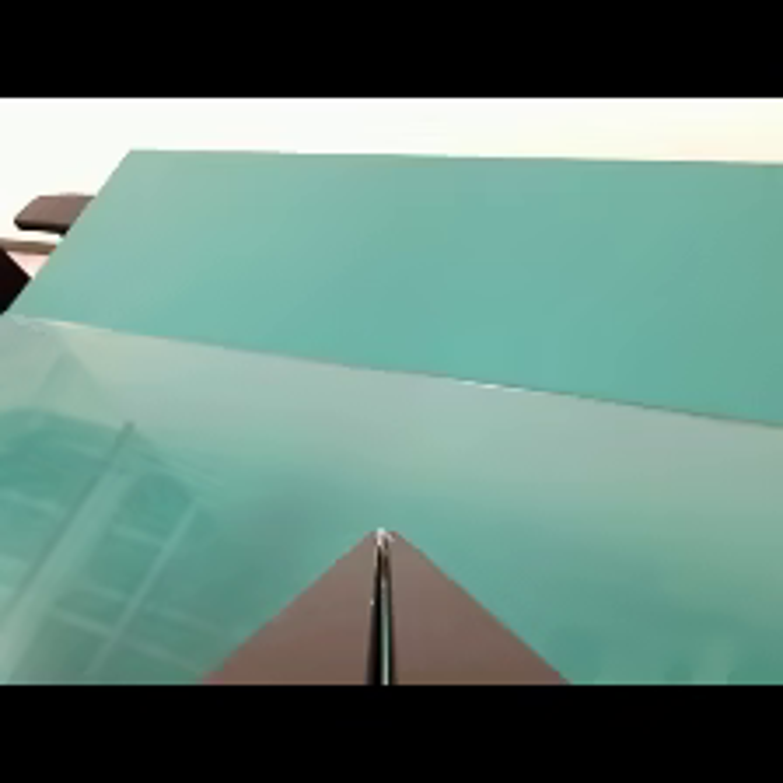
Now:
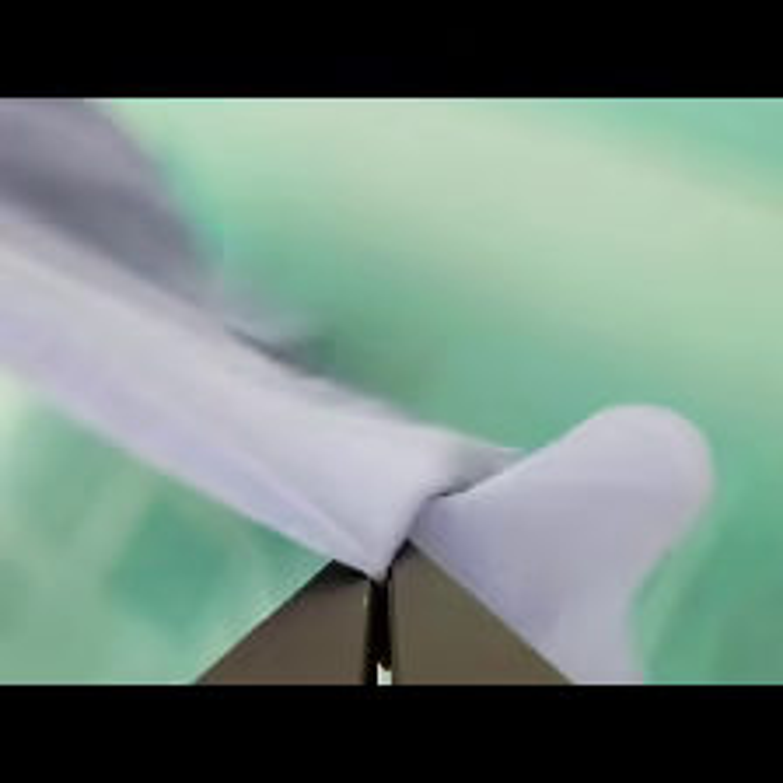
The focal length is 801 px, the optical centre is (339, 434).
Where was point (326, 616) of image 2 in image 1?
on the gripper
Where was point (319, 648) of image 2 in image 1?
on the gripper
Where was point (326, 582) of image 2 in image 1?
on the gripper
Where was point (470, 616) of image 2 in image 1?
on the gripper
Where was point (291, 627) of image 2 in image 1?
on the gripper
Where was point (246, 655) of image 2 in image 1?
on the gripper
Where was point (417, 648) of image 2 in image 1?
on the gripper
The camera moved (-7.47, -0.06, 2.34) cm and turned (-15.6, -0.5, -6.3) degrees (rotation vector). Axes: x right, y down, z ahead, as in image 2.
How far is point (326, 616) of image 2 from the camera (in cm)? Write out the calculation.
Same point in image 1: it moves with the camera, so can't triangulate
Estimated depth ≈ 12.4 cm
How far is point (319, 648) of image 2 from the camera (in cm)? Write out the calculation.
Same point in image 1: it moves with the camera, so can't triangulate
Estimated depth ≈ 11.3 cm
